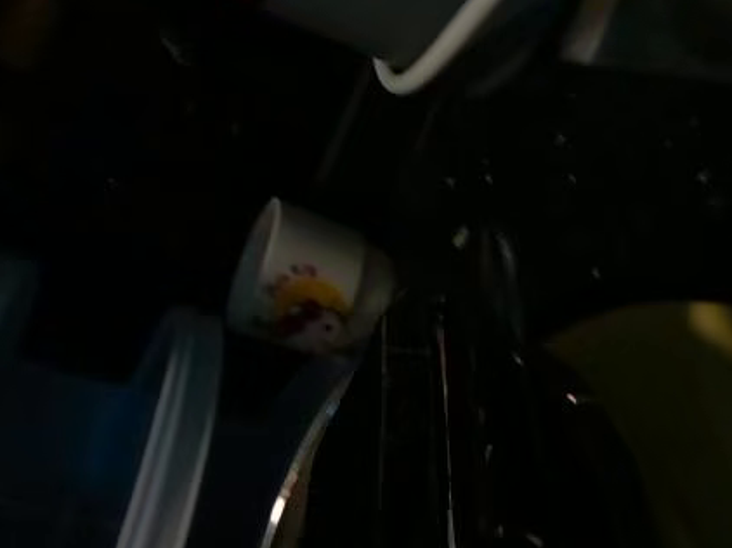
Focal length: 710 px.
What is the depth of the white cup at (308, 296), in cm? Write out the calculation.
True size: about 7.8 cm
Endpoints: (288, 346), (337, 225)
Apparent size = sqrt((337 - 288)^2 + (346 - 225)^2) = 131 px
Depth = focal length * true size / apparent size = 710 * 7.8 / 131 = 42.3 cm
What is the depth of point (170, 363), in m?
0.341
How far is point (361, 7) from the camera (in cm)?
35.7
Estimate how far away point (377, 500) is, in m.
0.070
